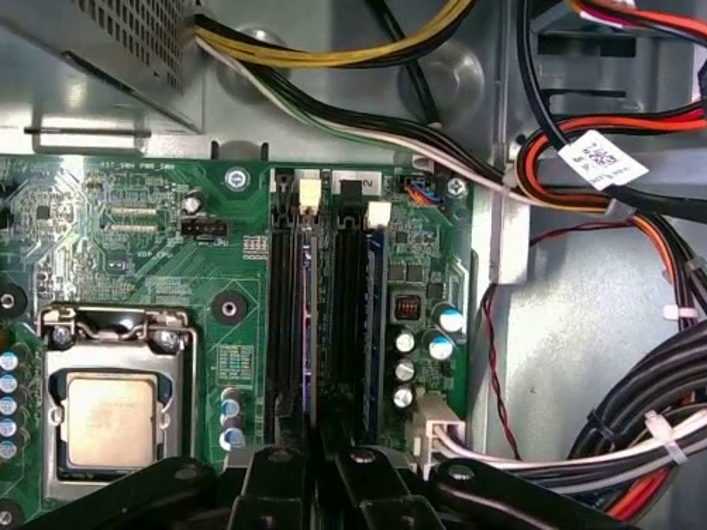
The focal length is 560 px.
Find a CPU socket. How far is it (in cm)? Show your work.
Position in the image: (119, 367)
Edge pixels: (42, 401), (196, 401)
Span in pixels = 196 - 42 = 154 px
Real span ≈ 5.0 cm
Distance = focal length * real span / span in pixels = 560 * 5.0 / 154 = 18.2 cm
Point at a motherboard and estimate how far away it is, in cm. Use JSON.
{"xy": [54, 324], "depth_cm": 18.4}
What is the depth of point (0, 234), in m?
0.186
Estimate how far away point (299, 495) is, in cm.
8.8
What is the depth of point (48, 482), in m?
0.183
